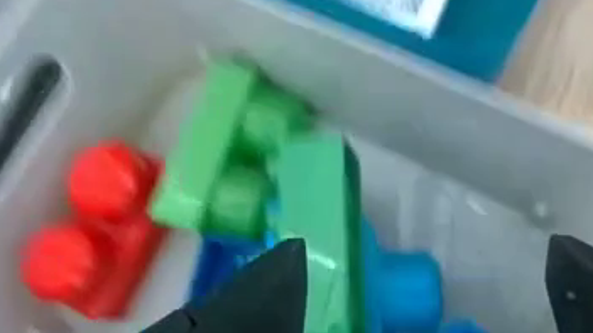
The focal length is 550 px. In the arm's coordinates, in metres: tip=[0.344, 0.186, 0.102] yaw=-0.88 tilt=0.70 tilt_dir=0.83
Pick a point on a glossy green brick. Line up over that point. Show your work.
Glossy green brick: at (326, 247)
Going straight down, the gripper lands at: (432, 291)
Error right in the picture ≈ -0.027 m
Error up in the picture ≈ 0.008 m
Picture right, in the arm's axes = (cos(yaw), sin(yaw)) = (cos(-0.88), sin(-0.88)) = (0.637, -0.771)
Picture up, in the arm's axes = (-sin(yaw), cos(yaw)) = (0.771, 0.637)
Move = error right * picture right + error up * picture up = -0.027 * (0.637, -0.771) + 0.008 * (0.771, 0.637) = (-0.011, 0.026) m
Target = tip + move = (0.344, 0.186) + (-0.011, 0.026) = (0.333, 0.212) m
Length of the move = sqrt((-0.011)^2 + 0.026^2) = 0.028 m
Lined up before moving (within 0.02 m)? 0.028 >= 0.02, so no
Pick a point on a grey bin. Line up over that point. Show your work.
Grey bin: at (570, 180)
Going straight down, the gripper lands at: (432, 291)
Error right in the picture ≈ 0.041 m
Error up in the picture ≈ 0.029 m
Picture right, in the arm's axes = (cos(yaw), sin(yaw)) = (cos(-0.88), sin(-0.88)) = (0.637, -0.771)
Picture up, in the arm's axes = (-sin(yaw), cos(yaw)) = (0.771, 0.637)
Move = error right * picture right + error up * picture up = 0.041 * (0.637, -0.771) + 0.029 * (0.771, 0.637) = (0.048, -0.013) m
Target = tip + move = (0.344, 0.186) + (0.048, -0.013) = (0.392, 0.173) m
Length of the move = sqrt(0.048^2 + (-0.013)^2) = 0.050 m
Lined up before moving (within 0.02 m)? 0.050 >= 0.02, so no
